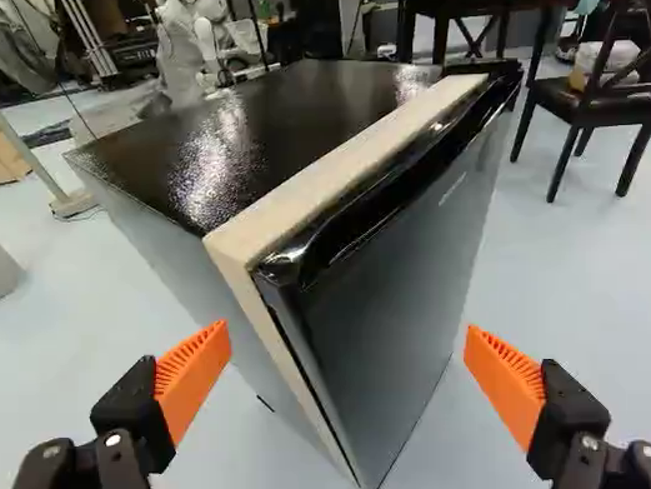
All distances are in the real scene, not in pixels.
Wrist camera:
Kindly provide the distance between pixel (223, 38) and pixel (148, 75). Approximately 372.9 centimeters
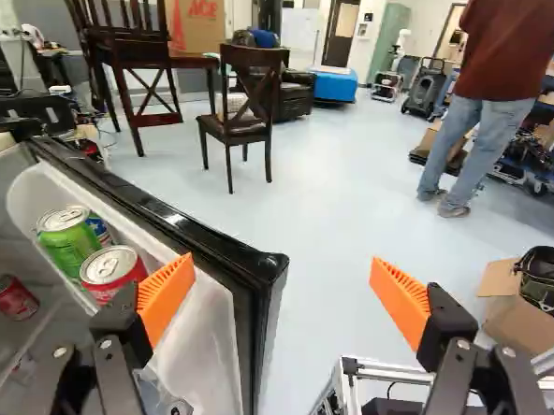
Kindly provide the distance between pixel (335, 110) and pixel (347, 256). Approximately 340.3 centimeters
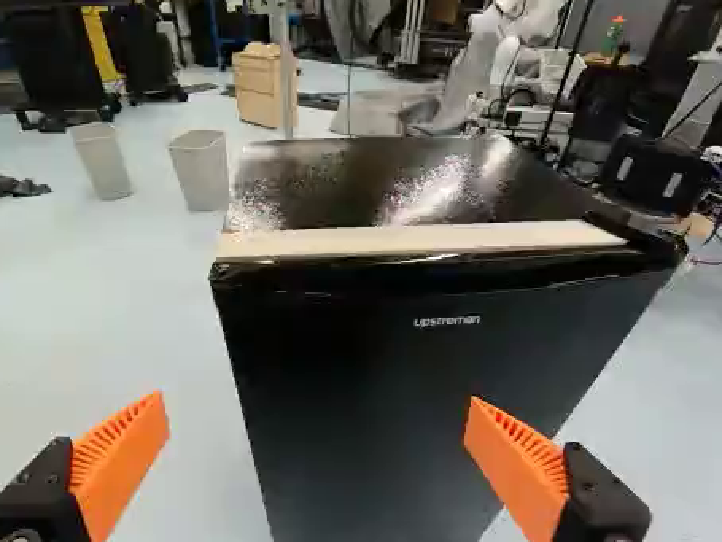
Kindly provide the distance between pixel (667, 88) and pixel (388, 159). Approximately 232.3 centimeters
